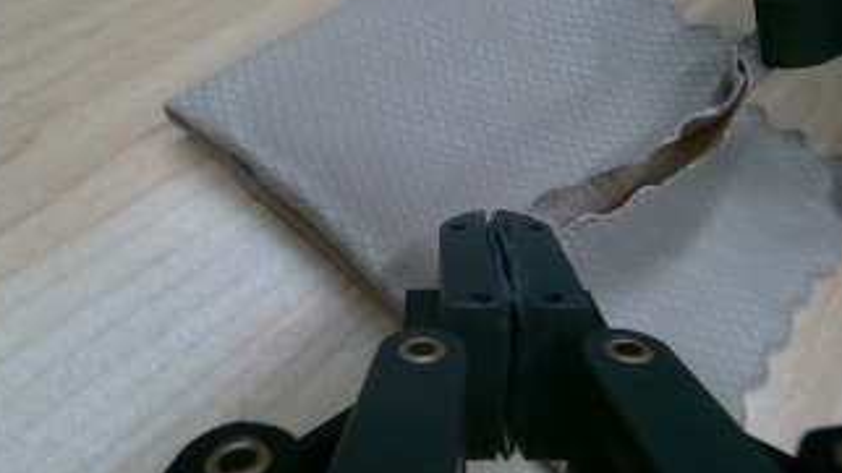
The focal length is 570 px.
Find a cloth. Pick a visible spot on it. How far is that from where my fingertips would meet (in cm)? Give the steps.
Where the fingertips would meet: pixel (482, 265), depth ~ 11.4 cm
Cloth: pixel (508, 87), depth ~ 14.0 cm
Ahead = object depth - fingertip depth = 14.0 - 11.4 = 2.6 cm
Right of the fingertips ~ 0.9 cm
Down from the fingertips ~ -4.2 cm
Total distance = sqrt(ahead**2 + right**2 + down**2) = sqrt(2.6**2 + 0.9**2 + (-4.2)**2) = 5.0 cm
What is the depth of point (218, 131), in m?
0.109
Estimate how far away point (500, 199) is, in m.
0.119
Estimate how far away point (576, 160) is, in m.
0.131
